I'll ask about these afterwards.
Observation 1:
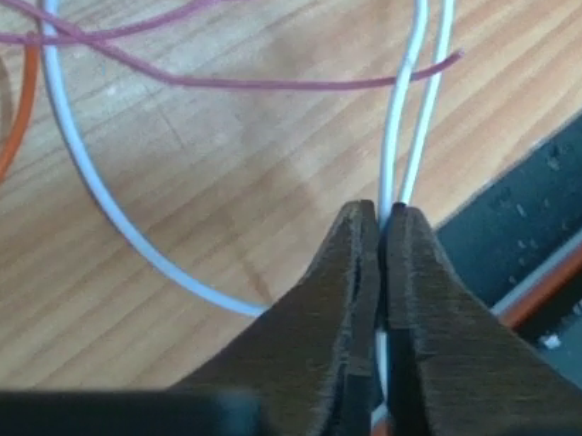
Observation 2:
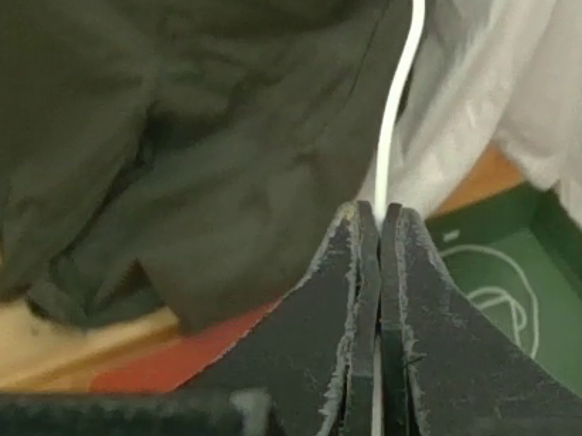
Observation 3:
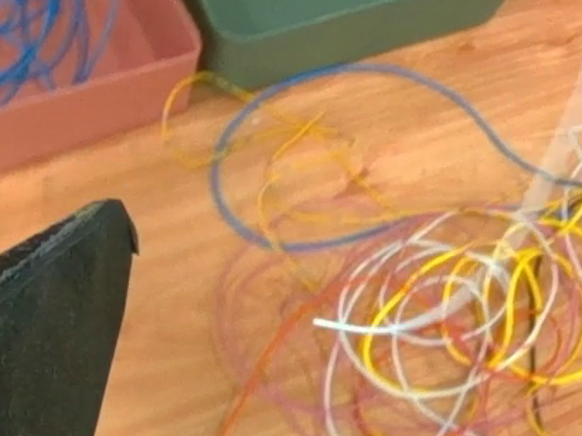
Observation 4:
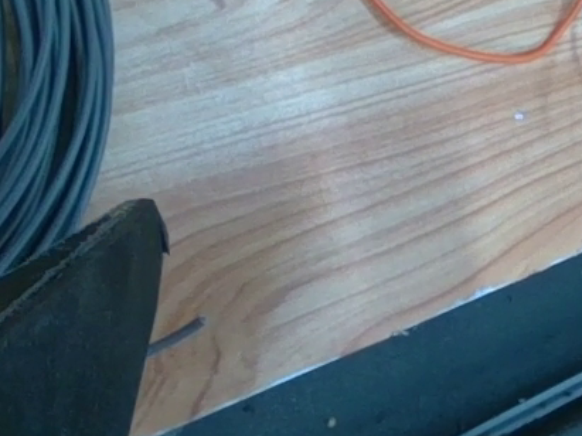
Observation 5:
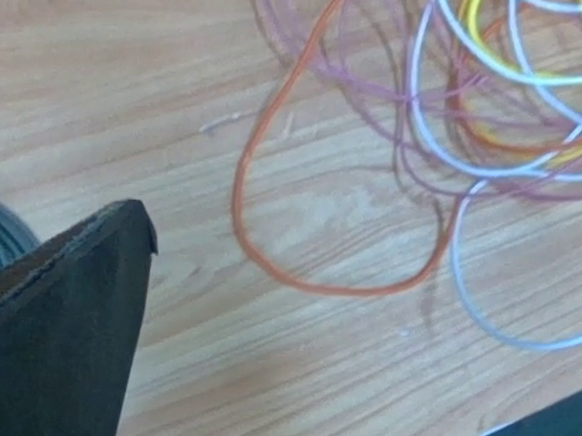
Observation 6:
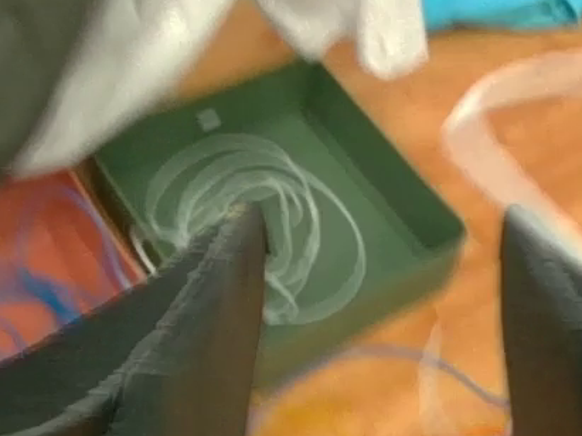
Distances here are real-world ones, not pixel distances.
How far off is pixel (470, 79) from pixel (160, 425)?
729 millimeters
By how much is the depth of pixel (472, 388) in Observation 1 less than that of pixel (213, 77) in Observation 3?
371 millimeters
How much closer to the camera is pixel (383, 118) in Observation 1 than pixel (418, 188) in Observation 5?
117 millimeters
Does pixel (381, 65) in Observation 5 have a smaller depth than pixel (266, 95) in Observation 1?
no
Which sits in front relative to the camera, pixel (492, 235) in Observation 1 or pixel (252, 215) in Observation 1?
pixel (252, 215) in Observation 1
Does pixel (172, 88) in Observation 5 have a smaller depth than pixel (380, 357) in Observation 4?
no
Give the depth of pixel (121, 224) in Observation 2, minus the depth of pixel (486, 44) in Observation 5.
442 millimeters
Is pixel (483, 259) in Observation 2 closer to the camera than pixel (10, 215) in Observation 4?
no
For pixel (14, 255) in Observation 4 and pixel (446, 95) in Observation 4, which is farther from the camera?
pixel (446, 95) in Observation 4
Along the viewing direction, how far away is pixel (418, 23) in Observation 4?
206 millimeters
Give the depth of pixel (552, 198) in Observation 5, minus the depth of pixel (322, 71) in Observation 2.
-305 millimeters
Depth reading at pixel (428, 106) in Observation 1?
173 millimeters
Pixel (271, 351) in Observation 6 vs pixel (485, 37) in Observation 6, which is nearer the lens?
pixel (271, 351) in Observation 6
